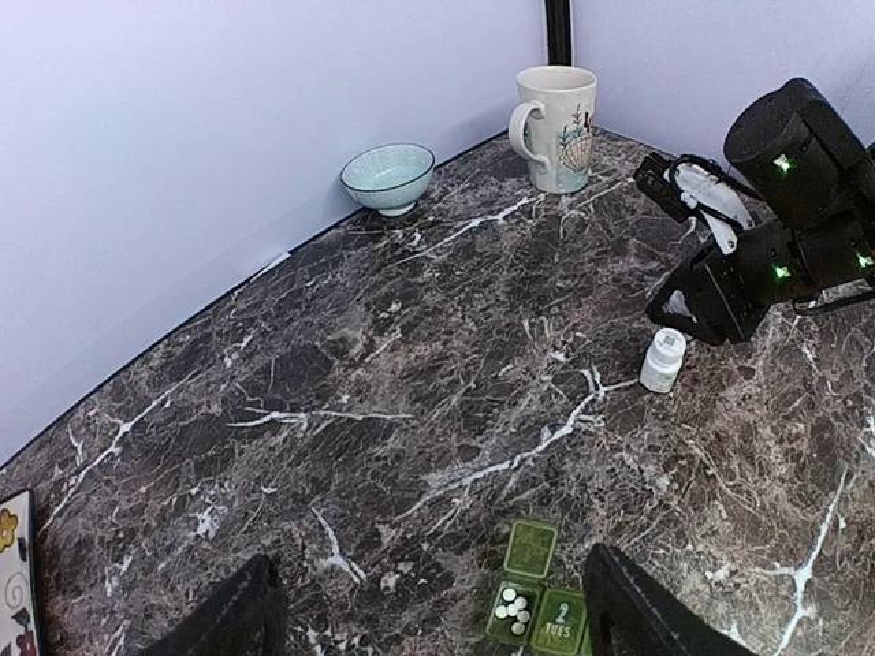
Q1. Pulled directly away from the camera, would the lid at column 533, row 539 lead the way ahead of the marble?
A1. no

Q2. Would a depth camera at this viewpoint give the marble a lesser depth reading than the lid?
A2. no

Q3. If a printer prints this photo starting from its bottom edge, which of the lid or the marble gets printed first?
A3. the lid

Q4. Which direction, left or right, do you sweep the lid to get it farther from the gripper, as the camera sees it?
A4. right

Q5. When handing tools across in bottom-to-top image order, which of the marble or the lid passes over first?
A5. the lid

